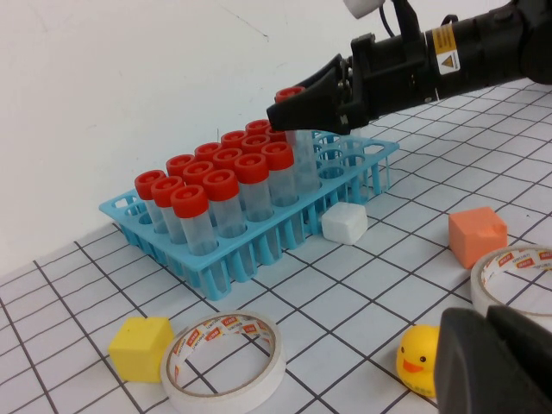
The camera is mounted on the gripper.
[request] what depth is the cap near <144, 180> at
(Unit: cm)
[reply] 47.1cm
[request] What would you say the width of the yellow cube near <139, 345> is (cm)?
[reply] 3.9cm
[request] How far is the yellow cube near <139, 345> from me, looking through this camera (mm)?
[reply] 377mm
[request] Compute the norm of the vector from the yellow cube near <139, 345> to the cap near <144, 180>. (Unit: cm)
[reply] 15.7cm
